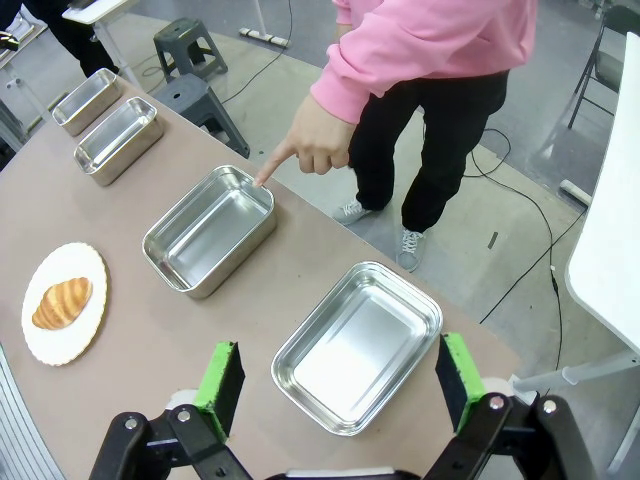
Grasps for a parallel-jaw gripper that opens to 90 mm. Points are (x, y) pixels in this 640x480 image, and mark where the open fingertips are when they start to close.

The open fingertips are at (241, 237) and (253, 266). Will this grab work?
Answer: Yes

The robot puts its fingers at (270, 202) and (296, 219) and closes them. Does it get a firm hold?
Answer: No

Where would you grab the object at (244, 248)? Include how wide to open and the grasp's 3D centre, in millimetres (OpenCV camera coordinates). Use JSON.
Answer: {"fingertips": [[237, 239], [247, 273]], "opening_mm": 56, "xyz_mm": [-108, 12, 487]}

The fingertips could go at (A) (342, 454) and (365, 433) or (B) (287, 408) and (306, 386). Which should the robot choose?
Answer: B

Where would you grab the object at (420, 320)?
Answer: [[313, 291], [343, 327]]

